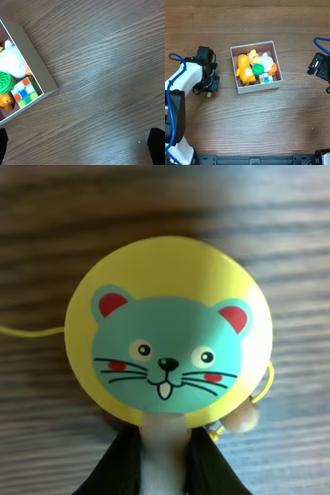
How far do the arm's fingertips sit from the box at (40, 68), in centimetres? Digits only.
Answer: 26.8
